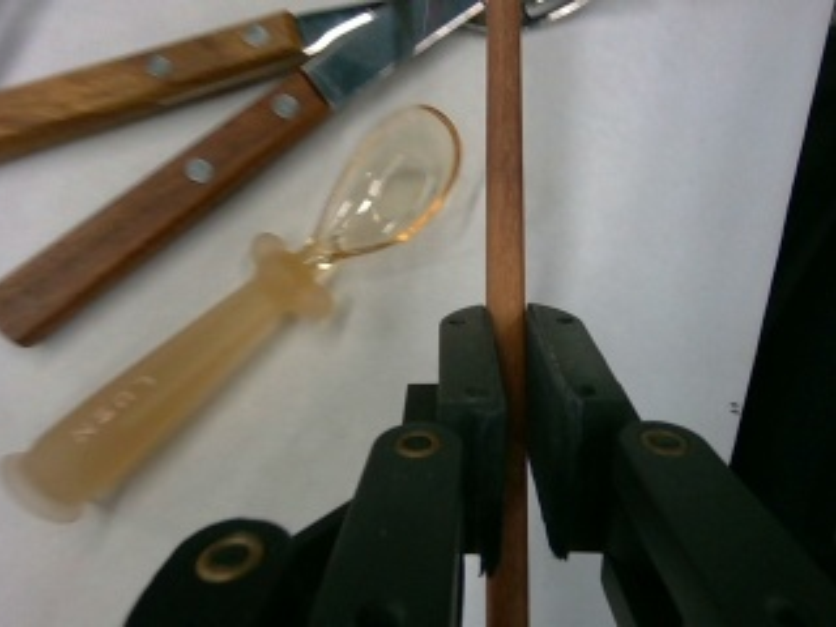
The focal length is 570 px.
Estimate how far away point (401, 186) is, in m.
0.155
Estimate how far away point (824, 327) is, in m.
0.170
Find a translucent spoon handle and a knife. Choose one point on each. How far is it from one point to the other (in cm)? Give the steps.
Translucent spoon handle: at (87, 450), depth ≈ 12.7 cm
Knife: at (84, 262), depth ≈ 13.9 cm
Difference across the image ≈ 4.4 cm
Depth difference = 13.9 - 12.7 = 1.2 cm
Straight-line distance = √(difference across the image² + depth difference²) = √(4.4² + 1.2²) = 4.6 cm
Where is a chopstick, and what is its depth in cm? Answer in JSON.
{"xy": [508, 583], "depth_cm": 8.7}
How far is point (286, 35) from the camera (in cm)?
15.0
